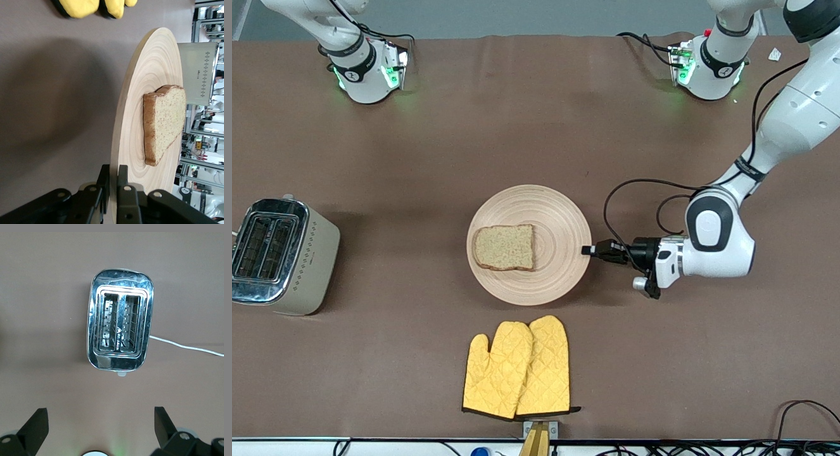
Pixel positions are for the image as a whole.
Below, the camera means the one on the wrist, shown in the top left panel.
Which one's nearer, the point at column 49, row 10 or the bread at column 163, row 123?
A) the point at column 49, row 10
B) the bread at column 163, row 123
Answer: A)
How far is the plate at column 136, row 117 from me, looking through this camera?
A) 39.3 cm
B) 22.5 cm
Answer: B)
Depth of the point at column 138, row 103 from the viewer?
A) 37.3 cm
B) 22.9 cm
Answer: B)
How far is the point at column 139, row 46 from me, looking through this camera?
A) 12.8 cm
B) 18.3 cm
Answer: B)
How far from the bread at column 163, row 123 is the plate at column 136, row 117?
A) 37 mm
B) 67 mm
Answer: B)
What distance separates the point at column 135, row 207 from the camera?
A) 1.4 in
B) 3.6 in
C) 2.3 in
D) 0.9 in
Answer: B)
